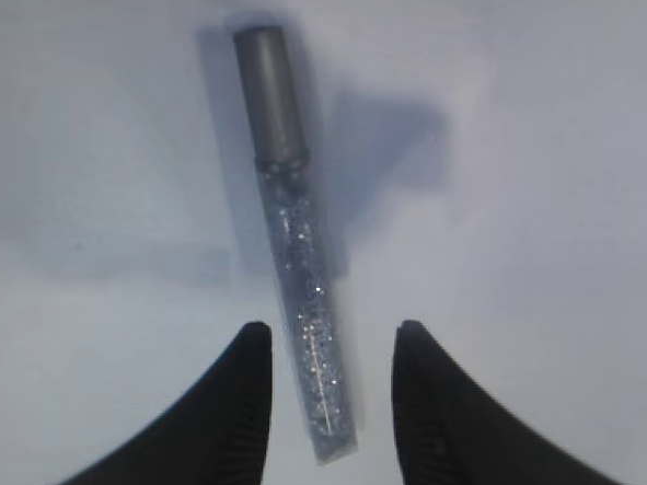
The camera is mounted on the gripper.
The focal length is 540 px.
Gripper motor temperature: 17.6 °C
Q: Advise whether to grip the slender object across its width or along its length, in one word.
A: Width
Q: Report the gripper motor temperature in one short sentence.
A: The gripper motor temperature is 17.6 °C.
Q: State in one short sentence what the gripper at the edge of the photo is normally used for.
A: It is normally used for grasping and holding objects.
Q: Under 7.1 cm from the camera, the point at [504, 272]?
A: No.
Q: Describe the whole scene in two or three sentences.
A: A slender tube-like object with a dark grey end and a clear, glittery-looking body lies on a pale, plain surface. Two dark gripper fingers reach in from the bottom of the view, one on each side of its lower part. Soft bluish shadows fall across the surface.
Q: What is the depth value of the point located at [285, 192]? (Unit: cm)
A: 13.5
